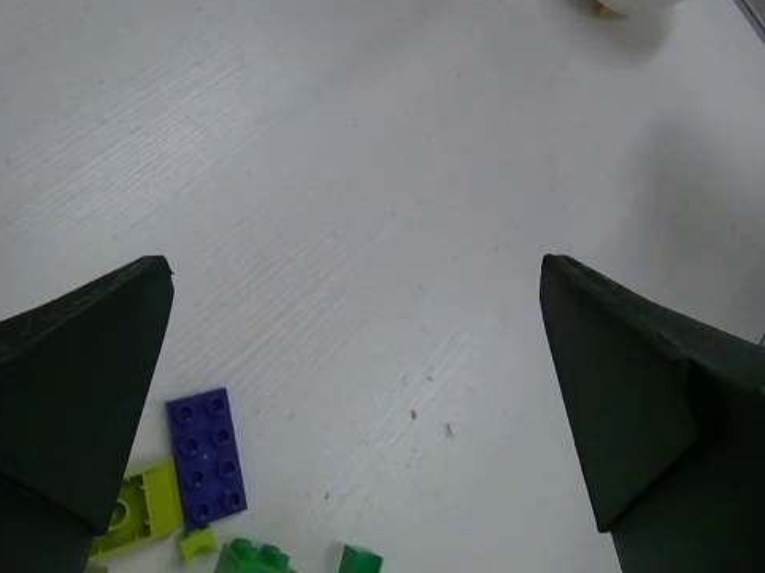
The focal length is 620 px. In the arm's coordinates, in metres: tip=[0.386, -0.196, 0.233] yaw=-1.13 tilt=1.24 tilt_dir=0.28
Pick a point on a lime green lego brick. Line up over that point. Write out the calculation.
Lime green lego brick: at (146, 508)
Going straight down, the gripper lands at: (201, 344)
Error right in the image ≈ -0.021 m
Error up in the image ≈ -0.078 m
Image right, in the arm's axes = (cos(yaw), sin(yaw)) = (cos(-1.13), sin(-1.13)) = (0.427, -0.904)
Image up, in the arm's axes = (-sin(yaw), cos(yaw)) = (0.904, 0.427)
Move = error right * image right + error up * image up = -0.021 * (0.427, -0.904) + (-0.078) * (0.904, 0.427) = (-0.079, -0.014) m
Target = tip + move = (0.386, -0.196) + (-0.079, -0.014) = (0.307, -0.210) m
Length of the move = sqrt((-0.079)^2 + (-0.014)^2) = 0.080 m
Lined up to begin with (within 0.02 m)? 0.080 >= 0.02, so no
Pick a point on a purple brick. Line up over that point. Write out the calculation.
Purple brick: at (203, 438)
Going straight down, the gripper lands at: (201, 344)
Error right in the image ≈ 0.004 m
Error up in the image ≈ -0.048 m
Image right, in the arm's axes = (cos(yaw), sin(yaw)) = (cos(-1.13), sin(-1.13)) = (0.427, -0.904)
Image up, in the arm's axes = (-sin(yaw), cos(yaw)) = (0.904, 0.427)
Move = error right * image right + error up * image up = 0.004 * (0.427, -0.904) + (-0.048) * (0.904, 0.427) = (-0.042, -0.024) m
Target = tip + move = (0.386, -0.196) + (-0.042, -0.024) = (0.344, -0.220) m
Length of the move = sqrt((-0.042)^2 + (-0.024)^2) = 0.048 m
Lined up to begin with (within 0.02 m)? 0.048 >= 0.02, so no
